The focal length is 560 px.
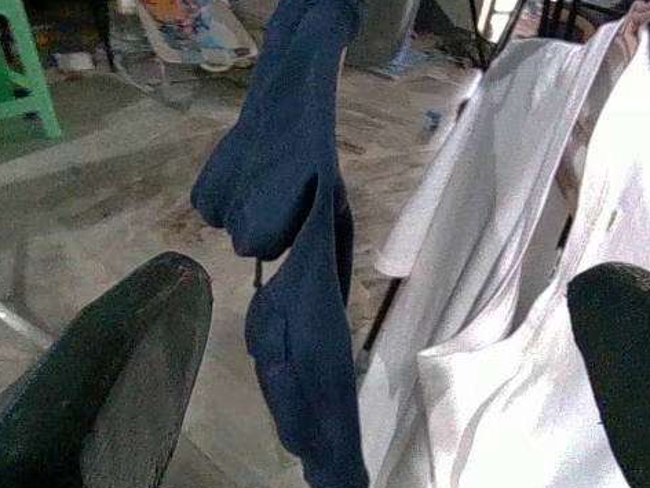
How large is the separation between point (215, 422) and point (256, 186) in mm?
670

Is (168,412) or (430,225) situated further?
(430,225)

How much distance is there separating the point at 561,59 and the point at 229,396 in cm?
79.4

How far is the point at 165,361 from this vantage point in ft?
0.264

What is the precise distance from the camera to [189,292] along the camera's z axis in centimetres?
9.0

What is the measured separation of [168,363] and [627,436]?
2.75 inches

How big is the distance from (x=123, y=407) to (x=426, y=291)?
0.452m

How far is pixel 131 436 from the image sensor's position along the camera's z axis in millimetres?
69

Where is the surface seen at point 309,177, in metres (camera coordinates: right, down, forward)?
(-0.009, -0.041, 0.339)

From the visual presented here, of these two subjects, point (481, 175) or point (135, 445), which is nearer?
point (135, 445)

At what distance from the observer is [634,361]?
0.080 meters

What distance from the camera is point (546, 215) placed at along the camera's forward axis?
0.377 metres

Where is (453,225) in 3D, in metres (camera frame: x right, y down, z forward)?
(0.115, -0.017, 0.489)

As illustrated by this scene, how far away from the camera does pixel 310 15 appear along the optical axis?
365 millimetres

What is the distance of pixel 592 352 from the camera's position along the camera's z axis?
0.093m

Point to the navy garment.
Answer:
(298, 268)

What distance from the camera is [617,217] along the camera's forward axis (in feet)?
0.973

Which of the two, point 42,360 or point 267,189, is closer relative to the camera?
point 42,360
